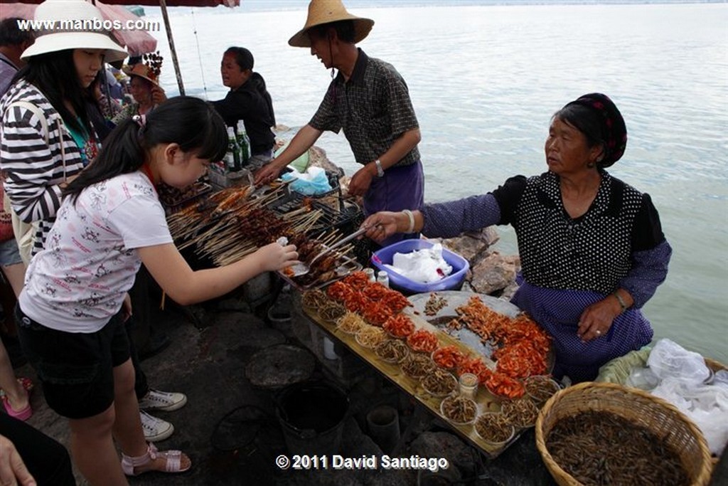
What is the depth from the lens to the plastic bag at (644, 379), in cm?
299.0
